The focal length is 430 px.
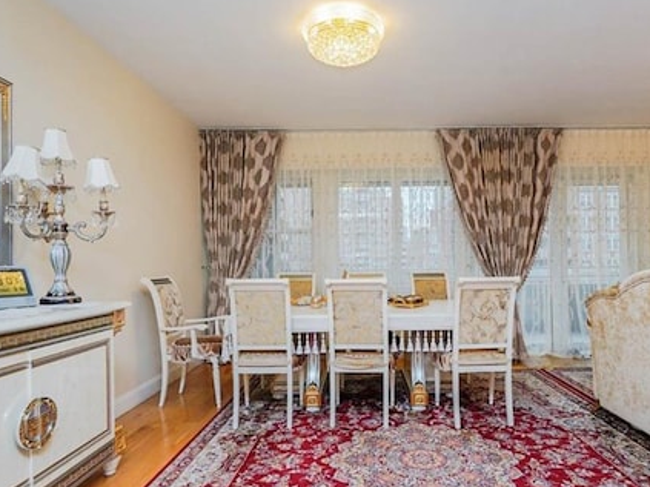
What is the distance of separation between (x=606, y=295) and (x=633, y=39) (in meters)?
1.71

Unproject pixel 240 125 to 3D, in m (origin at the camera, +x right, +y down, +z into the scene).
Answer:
(-0.87, -1.24, 4.76)

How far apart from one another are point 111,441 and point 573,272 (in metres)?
4.54

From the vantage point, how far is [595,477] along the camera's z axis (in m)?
1.98

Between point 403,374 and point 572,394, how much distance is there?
137 centimetres

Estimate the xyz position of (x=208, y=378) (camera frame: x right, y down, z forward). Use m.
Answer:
(-1.09, 1.29, 4.15)

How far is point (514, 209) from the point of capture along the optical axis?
181 inches

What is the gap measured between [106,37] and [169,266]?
1.92 m

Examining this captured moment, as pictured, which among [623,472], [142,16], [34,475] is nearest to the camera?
[34,475]

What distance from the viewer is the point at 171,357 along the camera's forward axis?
3.38 m

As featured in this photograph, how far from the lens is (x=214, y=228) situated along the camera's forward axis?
488 centimetres

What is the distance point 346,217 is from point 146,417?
108 inches

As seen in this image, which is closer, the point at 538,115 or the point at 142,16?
the point at 142,16

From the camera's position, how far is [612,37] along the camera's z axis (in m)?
2.75

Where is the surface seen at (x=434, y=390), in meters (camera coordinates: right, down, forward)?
(0.90, 1.21, 3.42)

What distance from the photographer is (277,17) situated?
2.65 m

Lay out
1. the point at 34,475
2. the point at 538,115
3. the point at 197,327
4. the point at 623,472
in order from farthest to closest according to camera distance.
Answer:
the point at 538,115 → the point at 197,327 → the point at 623,472 → the point at 34,475

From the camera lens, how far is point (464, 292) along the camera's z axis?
2.65 metres

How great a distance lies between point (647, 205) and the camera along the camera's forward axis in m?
4.52

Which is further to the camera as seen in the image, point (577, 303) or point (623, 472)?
point (577, 303)

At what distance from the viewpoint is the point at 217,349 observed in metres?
3.41

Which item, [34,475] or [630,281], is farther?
[630,281]

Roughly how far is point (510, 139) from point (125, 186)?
379 cm
